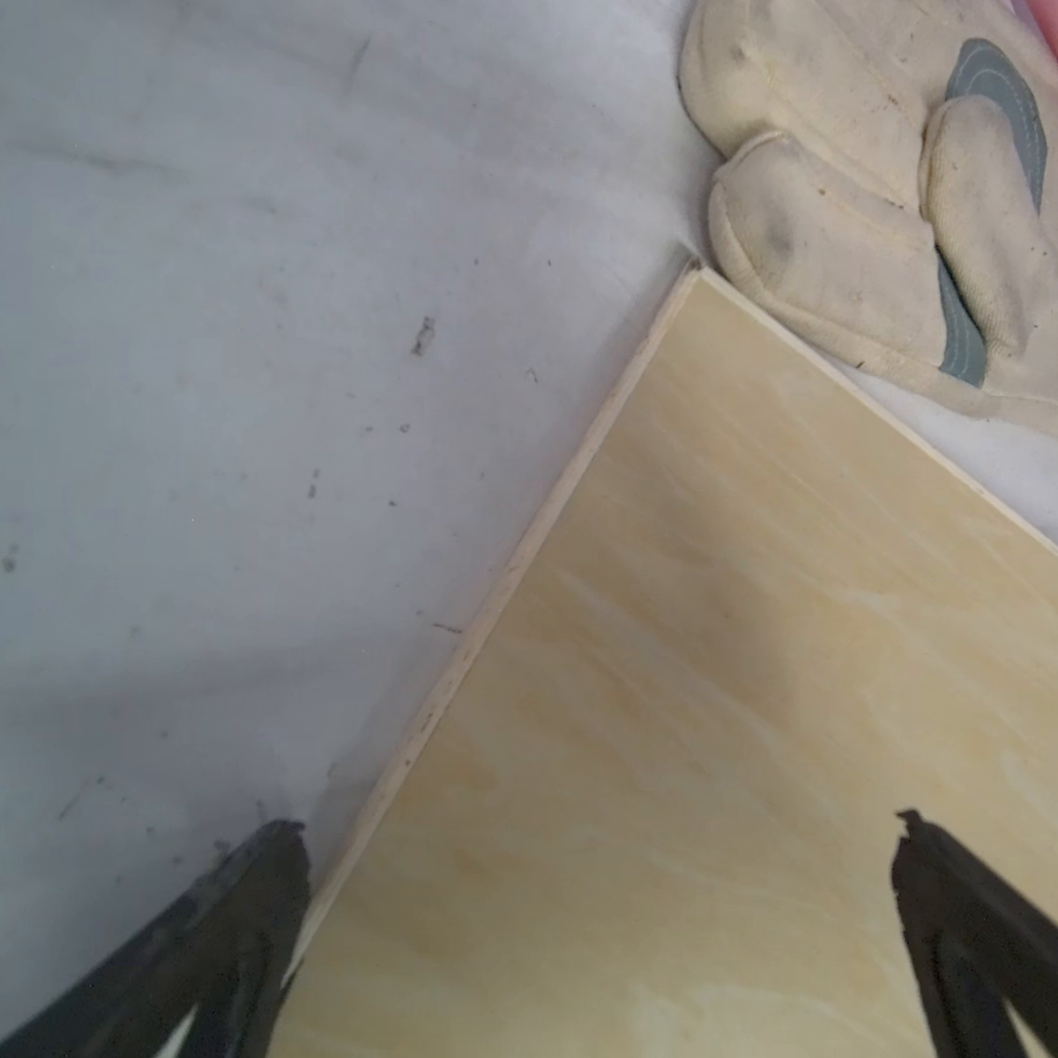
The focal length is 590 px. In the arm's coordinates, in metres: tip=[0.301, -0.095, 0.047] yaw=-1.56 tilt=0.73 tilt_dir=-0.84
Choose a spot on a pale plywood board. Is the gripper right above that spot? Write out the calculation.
Pale plywood board: pixel (793, 644)
Going straight down, the gripper lands at: (569, 819)
Error right in the picture ≈ 0.051 m
Error up in the picture ≈ 0.024 m
Picture right, in the arm's axes = (cos(yaw), sin(yaw)) = (cos(-1.56), sin(-1.56)) = (0.011, -1.000)
Picture up, in the arm's axes = (-sin(yaw), cos(yaw)) = (1.000, 0.011)
Move = error right · picture right + error up · picture up = 0.051 · (0.011, -1.000) + 0.024 · (1.000, 0.011) = (0.025, -0.051) m
Goal = tip + move = (0.301, -0.095) + (0.025, -0.051) = (0.326, -0.146) m
Length of the move = √(0.025² + (-0.051)²) = 0.057 m
Lined up (within 0.02 m)? 0.057 ≥ 0.02, so no
